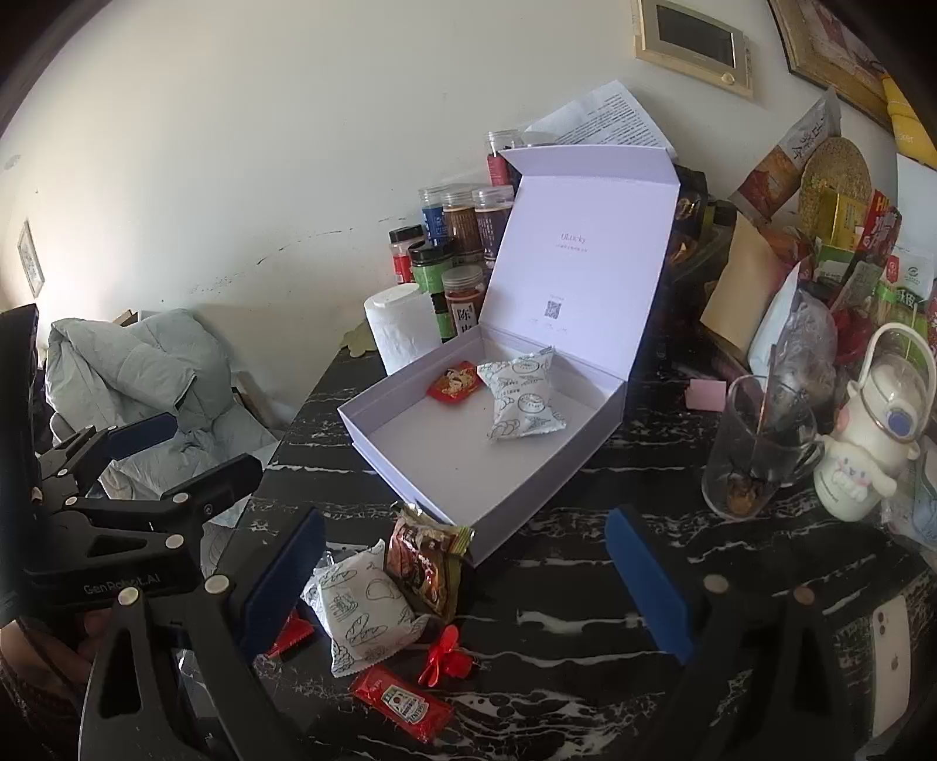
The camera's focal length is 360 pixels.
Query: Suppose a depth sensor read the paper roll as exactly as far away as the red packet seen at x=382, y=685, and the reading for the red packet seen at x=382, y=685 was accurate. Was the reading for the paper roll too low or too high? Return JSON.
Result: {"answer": "too low"}
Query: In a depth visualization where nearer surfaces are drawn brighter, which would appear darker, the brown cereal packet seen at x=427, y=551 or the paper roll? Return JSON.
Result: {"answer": "the paper roll"}
